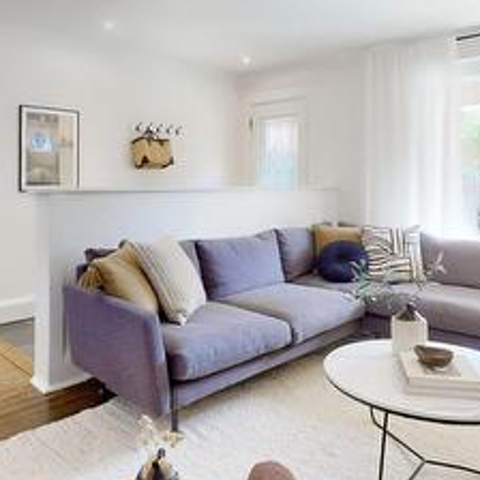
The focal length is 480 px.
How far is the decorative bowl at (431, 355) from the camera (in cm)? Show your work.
Opposite edges: (414, 351), (454, 356)
Real size ~ 16.5 cm
Size in the image = sqrt((454 - 414)**2 + (356 - 351)**2) = 40 px
Depth = focal length * real size / size in the image = 480 * 16.5 / 40 = 198.0 cm
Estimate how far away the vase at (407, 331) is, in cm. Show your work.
Opposite edges: (398, 314), (398, 355)
Real size ~ 18.6 cm
Size in the image = 355 - 314 = 41 px
Depth = focal length * real size / size in the image = 480 * 18.6 / 41 = 217.8 cm
